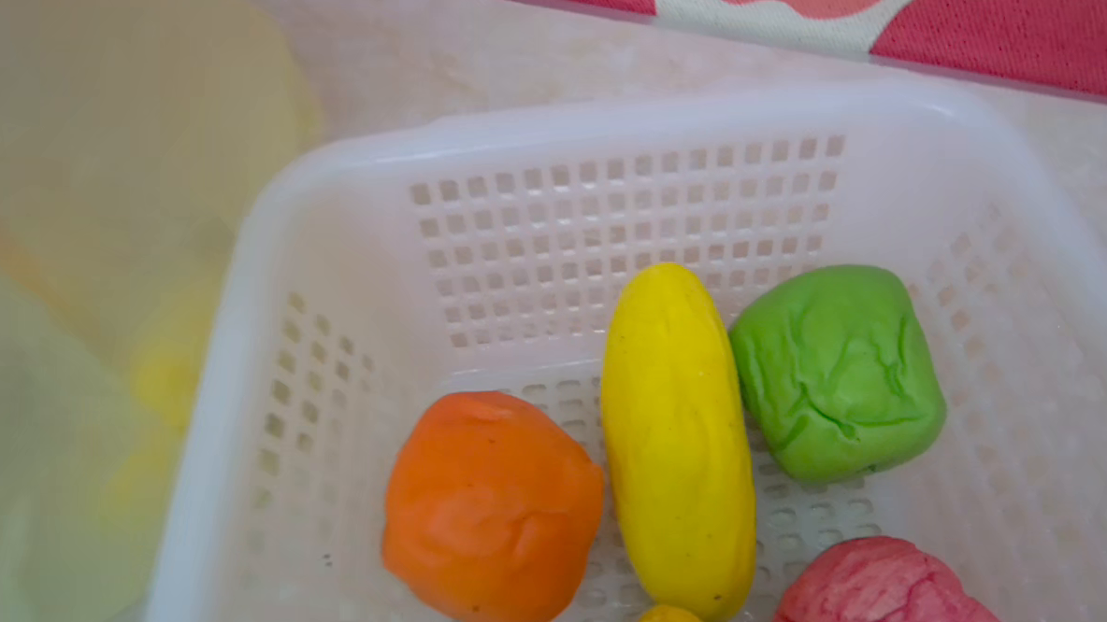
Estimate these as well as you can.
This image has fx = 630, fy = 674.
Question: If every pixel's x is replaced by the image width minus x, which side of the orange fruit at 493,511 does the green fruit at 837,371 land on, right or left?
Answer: left

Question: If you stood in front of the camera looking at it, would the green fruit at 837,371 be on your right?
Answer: no

